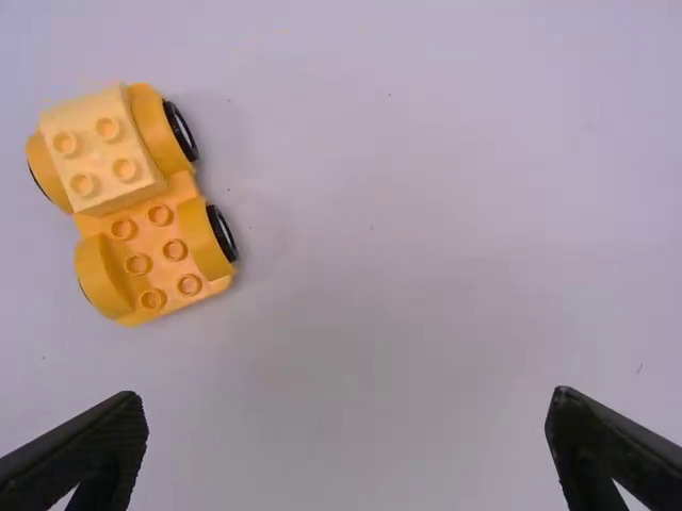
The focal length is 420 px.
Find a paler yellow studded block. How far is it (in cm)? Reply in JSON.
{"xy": [112, 153], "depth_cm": 15.1}
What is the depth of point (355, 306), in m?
0.201
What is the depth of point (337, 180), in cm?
20.0
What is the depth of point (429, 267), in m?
0.205
